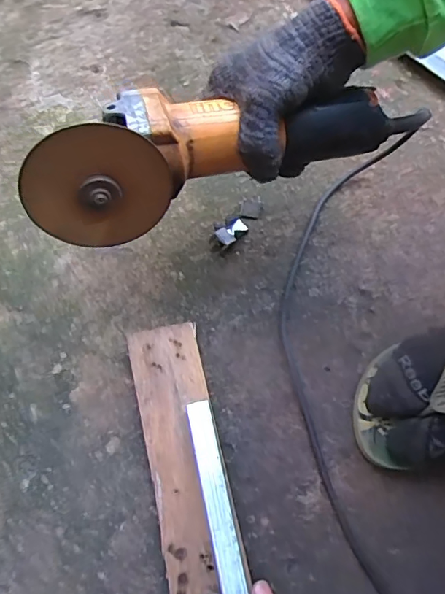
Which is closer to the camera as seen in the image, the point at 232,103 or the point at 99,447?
the point at 232,103

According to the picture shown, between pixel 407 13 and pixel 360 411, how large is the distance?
31.1 cm

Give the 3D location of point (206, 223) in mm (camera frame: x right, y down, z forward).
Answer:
(-18, -79, 498)

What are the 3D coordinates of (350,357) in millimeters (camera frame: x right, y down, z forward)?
(122, 58, 443)

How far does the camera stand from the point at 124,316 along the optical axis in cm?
45.1

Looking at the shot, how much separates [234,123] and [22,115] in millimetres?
322

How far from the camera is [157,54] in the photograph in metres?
0.591

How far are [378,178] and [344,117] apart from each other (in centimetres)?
17.5

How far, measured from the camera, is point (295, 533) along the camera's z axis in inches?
14.94

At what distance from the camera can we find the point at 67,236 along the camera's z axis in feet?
1.131

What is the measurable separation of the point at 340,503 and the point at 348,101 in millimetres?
331

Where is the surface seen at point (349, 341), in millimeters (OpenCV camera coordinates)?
(123, 43, 448)

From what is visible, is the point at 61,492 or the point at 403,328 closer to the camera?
the point at 61,492

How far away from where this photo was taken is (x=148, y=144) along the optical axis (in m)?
0.308

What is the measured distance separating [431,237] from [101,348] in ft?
1.181

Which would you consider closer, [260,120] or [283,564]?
[260,120]

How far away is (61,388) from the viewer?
42.3 cm

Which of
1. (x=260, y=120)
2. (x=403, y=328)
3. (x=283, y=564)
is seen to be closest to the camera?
(x=260, y=120)

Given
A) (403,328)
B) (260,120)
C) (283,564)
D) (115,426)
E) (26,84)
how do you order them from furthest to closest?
(26,84) → (403,328) → (115,426) → (283,564) → (260,120)

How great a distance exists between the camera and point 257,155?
13.45 inches

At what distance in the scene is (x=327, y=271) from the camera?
18.76 inches

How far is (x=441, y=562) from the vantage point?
374mm

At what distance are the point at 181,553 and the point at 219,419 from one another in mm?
109
